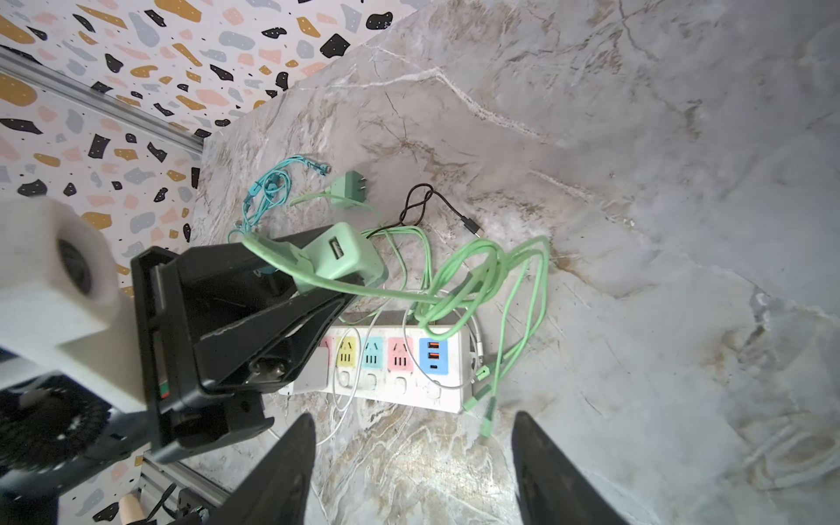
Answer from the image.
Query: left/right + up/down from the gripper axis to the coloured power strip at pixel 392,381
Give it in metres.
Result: The gripper should go 0.026 metres left and 0.172 metres down.
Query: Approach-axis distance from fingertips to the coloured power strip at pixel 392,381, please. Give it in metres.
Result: Roughly 0.176 metres ahead of the tips.
